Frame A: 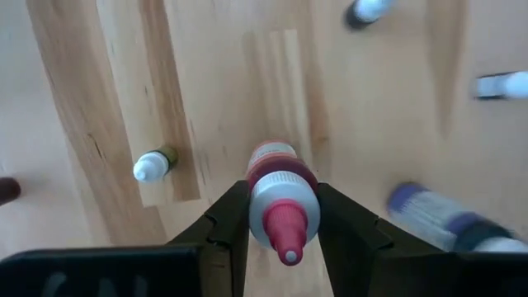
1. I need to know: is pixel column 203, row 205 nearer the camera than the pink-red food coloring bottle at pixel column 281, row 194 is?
No
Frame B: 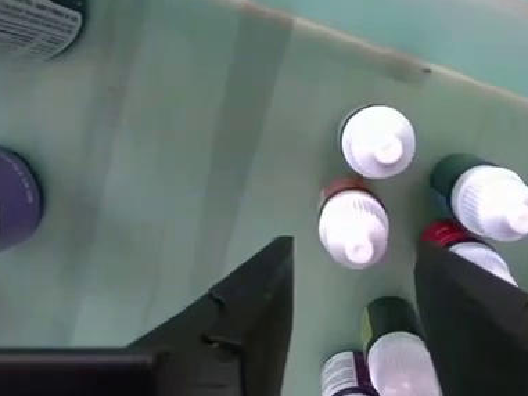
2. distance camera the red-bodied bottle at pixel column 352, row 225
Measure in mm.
101 millimetres
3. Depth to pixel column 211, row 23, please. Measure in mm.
139 millimetres
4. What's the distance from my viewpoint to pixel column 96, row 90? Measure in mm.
148 millimetres
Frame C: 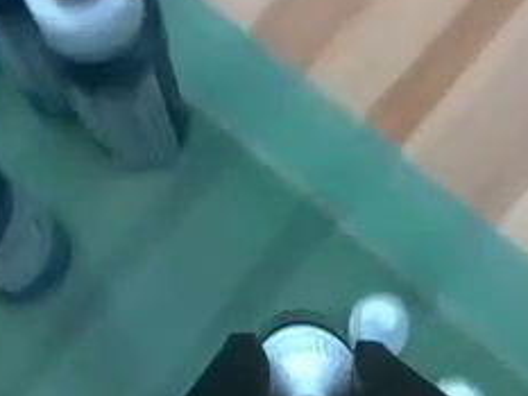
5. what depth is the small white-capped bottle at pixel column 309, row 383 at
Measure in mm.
90 millimetres
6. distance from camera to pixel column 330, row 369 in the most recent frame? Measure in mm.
92 millimetres
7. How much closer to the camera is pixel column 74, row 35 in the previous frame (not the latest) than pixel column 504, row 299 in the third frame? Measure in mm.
110 millimetres
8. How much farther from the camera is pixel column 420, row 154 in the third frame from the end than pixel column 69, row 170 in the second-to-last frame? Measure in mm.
61 millimetres
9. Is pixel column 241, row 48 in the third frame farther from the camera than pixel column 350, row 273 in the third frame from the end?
Yes
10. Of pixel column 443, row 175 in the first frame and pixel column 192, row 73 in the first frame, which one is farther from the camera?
Pixel column 443, row 175 in the first frame
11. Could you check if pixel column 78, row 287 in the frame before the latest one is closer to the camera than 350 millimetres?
Yes
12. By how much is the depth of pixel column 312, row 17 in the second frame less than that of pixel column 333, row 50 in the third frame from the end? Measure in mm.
63 millimetres
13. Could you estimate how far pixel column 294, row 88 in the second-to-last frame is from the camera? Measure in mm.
139 millimetres
